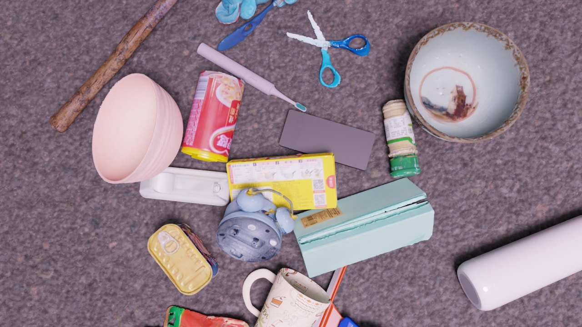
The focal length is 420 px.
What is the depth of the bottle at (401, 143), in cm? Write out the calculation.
Opposite edges: (394, 99), (406, 176)
Actual size ≈ 11.2 cm
Size in the image = √((406 - 394)² + (176 - 99)²) = 78 px
Depth = focal length × actual size / size in the image = 420 × 11.2 / 78 = 60.3 cm
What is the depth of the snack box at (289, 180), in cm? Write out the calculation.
Opposite edges: (229, 187), (336, 179)
Actual size ≈ 15.2 cm
Size in the image = √((336 - 229)² + (187 - 179)²) = 107 px
Depth = focal length × actual size / size in the image = 420 × 15.2 / 107 = 59.7 cm
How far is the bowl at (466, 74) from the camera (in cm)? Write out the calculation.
Opposite edges: (403, 82), (530, 81)
Actual size ≈ 17.5 cm
Size in the image = √((530 - 403)² + (82 - 81)²) = 127 px
Depth = focal length × actual size / size in the image = 420 × 17.5 / 127 = 57.9 cm
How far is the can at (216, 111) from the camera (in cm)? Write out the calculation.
Opposite edges: (223, 72), (203, 160)
Actual size ≈ 12.9 cm
Size in the image = √((223 - 203)² + (160 - 72)²) = 90 px
Depth = focal length × actual size / size in the image = 420 × 12.9 / 90 = 60.2 cm
